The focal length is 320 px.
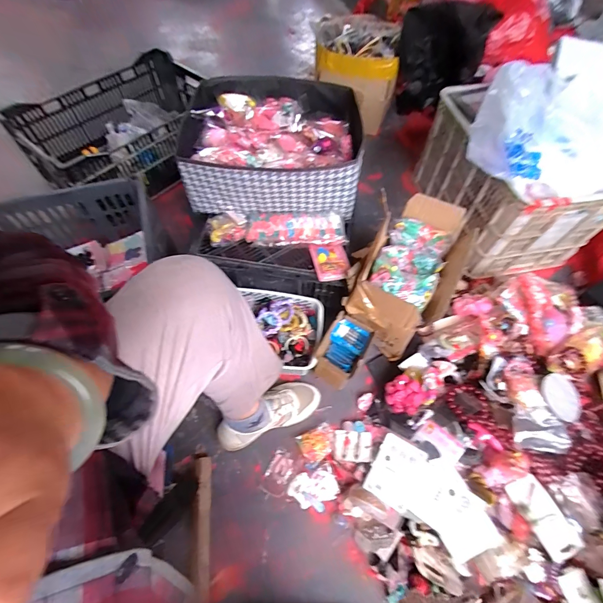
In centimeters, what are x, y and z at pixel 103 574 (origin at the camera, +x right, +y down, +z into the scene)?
(-12.5, 17.2, 20.3)

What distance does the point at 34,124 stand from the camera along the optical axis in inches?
43.38

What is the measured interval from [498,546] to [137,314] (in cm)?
74.4

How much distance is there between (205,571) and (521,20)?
1.773m

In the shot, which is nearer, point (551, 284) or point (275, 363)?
point (275, 363)

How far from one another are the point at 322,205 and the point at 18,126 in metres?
1.107

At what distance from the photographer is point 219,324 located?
0.412 meters

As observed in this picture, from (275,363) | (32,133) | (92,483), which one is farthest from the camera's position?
(32,133)

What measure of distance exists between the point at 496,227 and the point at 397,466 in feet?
2.093

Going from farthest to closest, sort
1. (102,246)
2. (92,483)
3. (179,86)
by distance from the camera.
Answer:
1. (179,86)
2. (102,246)
3. (92,483)

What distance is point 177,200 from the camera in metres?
1.127

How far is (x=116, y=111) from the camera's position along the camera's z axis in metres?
1.251

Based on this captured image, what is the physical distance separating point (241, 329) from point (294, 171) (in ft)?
1.179

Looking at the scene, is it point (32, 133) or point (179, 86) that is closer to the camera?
point (32, 133)

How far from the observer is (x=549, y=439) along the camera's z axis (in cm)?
63.2

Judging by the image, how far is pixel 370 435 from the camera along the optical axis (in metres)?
0.732

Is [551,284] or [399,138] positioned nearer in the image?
[551,284]

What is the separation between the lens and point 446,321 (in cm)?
88.1

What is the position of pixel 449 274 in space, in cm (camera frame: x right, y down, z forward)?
(32.5, -6.0, 70.9)

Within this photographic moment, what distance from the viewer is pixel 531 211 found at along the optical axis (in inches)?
29.31

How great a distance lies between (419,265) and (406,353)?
0.740ft

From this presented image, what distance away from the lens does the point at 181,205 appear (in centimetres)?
112.3

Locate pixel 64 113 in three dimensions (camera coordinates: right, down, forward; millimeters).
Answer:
(-850, -674, 1156)
